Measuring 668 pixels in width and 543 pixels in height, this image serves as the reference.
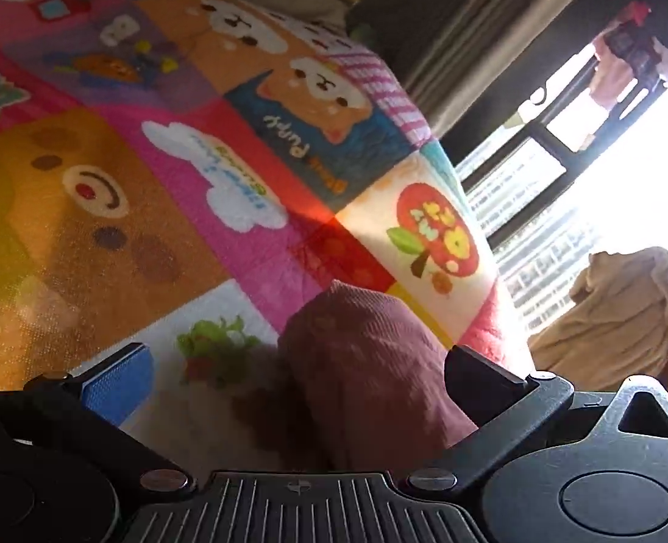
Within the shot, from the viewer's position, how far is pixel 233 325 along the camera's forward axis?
0.296 m

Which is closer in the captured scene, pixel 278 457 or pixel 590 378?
pixel 278 457

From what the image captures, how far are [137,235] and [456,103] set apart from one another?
3.188 ft

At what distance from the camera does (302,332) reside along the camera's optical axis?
289mm

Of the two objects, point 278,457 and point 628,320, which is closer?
point 278,457

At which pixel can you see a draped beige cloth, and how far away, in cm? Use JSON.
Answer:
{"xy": [620, 317], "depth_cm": 95.9}

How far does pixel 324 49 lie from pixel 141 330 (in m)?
0.545

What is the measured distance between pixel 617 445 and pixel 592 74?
3.452m

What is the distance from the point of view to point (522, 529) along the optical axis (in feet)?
0.172

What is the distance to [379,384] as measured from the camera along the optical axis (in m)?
0.251

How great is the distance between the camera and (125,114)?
1.145 feet

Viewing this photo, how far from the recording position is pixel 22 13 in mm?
388

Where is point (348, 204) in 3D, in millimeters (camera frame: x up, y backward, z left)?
(74, -506, -17)

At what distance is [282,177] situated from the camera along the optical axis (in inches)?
19.06

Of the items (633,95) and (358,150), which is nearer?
(358,150)

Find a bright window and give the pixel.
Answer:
(662, 177)

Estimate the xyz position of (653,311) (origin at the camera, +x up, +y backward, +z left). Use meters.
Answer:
(-0.112, -0.921, -0.785)

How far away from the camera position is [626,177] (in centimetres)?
241.3

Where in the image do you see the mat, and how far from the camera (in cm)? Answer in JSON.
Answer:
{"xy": [53, 177], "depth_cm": 24.9}

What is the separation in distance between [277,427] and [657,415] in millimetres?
227
